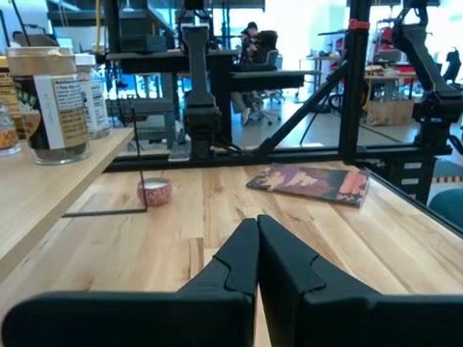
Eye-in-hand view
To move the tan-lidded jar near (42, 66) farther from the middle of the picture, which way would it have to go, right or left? left
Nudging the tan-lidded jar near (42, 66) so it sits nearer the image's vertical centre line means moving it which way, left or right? right
